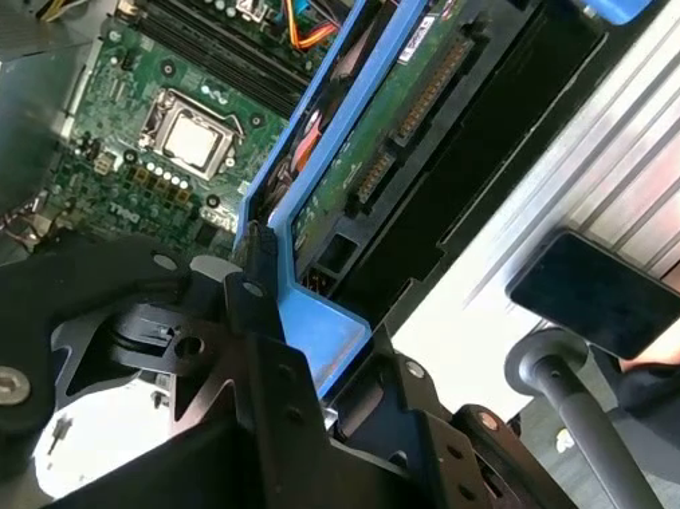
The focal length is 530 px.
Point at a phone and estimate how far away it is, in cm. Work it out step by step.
Pixel: (580, 287)
Edge pixels: (577, 334), (619, 257)
Apparent size = √((619 - 577)² + (334 - 257)²) = 88 px
Real size ≈ 8.0 cm
Distance = focal length × real size / apparent size = 530 × 8.0 / 88 = 48.2 cm
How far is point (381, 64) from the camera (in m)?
0.14
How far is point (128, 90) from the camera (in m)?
0.40
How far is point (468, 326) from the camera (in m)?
0.52
